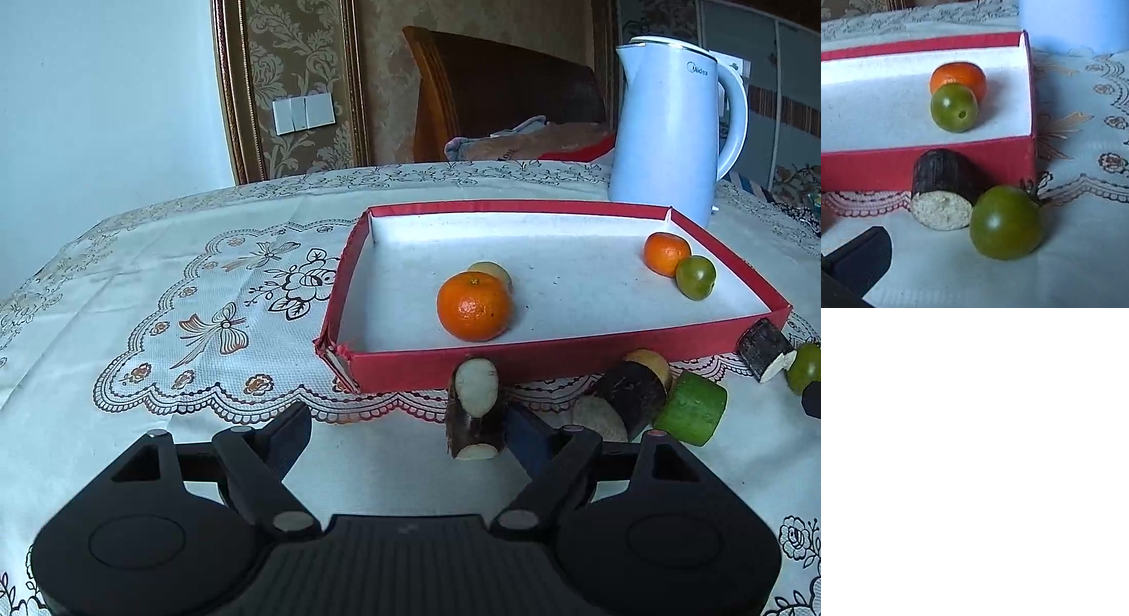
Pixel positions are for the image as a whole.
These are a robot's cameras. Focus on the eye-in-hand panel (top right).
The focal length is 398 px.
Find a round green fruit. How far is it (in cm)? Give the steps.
Pixel: (1007, 222)
Opposite edges: (1006, 185), (1006, 260)
Size in pixels = 260 − 185 = 75 px
Physical size ≈ 3.4 cm
Distance from the camera = focal length × physical size ÷ size in pixels = 398 × 3.4 ÷ 75 = 18.0 cm
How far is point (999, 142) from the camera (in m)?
0.21
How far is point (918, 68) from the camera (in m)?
0.38
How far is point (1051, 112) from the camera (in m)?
0.30
